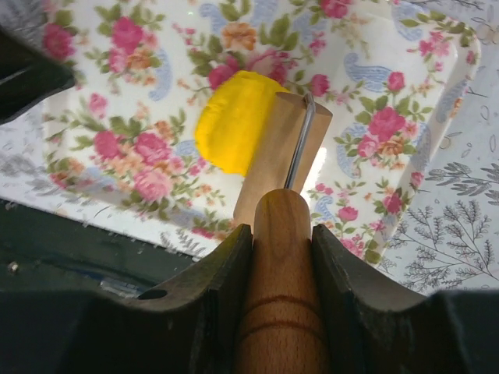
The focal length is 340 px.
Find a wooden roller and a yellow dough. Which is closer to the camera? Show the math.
Wooden roller: at (281, 336), depth ≈ 9.1 cm
Yellow dough: at (235, 112), depth ≈ 23.5 cm
Compare the depths: 9.1 < 23.5
Answer: wooden roller
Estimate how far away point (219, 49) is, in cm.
24.4
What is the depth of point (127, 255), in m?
0.334
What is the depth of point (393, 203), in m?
0.272
